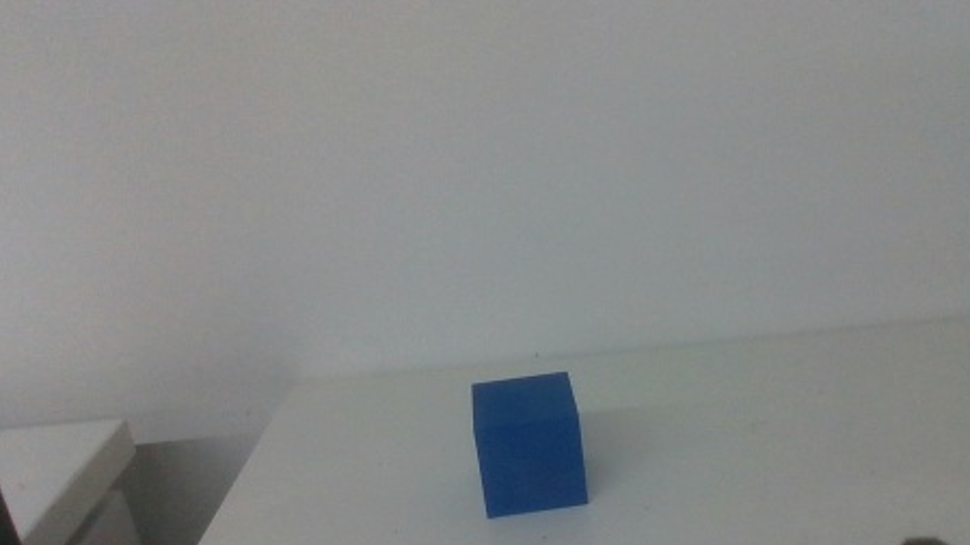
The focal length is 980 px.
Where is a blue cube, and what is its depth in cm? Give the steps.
Position in the image: (526, 407)
Opposite edges: (520, 380), (537, 508)
Size in the image = sqrt((537 - 520)^2 + (508 - 380)^2) = 129 px
Physical size: about 6.8 cm
Distance = focal length * physical size / size in the image = 980 * 6.8 / 129 = 51.7 cm
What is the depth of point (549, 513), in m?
0.489
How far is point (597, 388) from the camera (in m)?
0.621
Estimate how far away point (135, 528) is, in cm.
65.8
